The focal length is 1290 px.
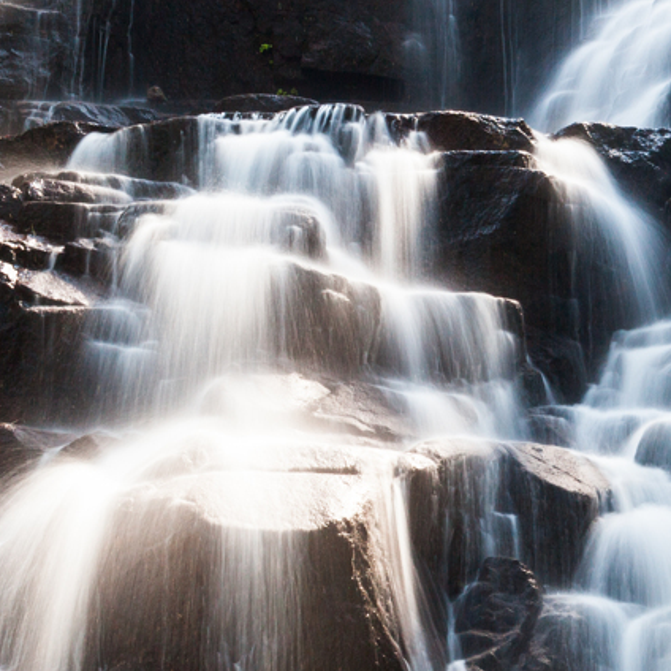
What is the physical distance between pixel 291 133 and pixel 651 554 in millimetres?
5228

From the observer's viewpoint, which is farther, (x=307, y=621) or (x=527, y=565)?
(x=527, y=565)

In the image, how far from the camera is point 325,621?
18.4 feet

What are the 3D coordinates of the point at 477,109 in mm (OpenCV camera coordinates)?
(1662, -2606, 15360)

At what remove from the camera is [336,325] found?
27.6 ft

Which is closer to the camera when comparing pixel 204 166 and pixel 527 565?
pixel 527 565

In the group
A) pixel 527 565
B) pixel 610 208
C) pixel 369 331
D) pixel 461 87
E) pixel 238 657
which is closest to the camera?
pixel 238 657

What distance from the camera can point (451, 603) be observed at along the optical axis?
6463 millimetres

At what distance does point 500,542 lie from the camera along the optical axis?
679 centimetres

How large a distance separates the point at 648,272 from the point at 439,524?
13.7ft

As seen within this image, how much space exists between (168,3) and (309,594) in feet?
34.9

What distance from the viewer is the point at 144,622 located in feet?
18.6

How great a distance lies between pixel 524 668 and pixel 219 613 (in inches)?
60.5

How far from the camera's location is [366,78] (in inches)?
594

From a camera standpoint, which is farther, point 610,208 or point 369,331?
point 610,208

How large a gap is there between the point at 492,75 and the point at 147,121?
508 centimetres

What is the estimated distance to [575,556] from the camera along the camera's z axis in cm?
690

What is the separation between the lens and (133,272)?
28.4 ft

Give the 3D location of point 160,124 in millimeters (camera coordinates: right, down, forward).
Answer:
(-1402, -1684, 10711)

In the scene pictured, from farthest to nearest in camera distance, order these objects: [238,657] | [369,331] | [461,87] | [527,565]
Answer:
[461,87] → [369,331] → [527,565] → [238,657]

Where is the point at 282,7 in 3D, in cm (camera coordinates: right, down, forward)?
(-59, -371, 1521)

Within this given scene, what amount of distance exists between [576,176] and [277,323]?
3.36 metres

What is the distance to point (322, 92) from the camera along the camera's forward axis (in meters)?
15.1
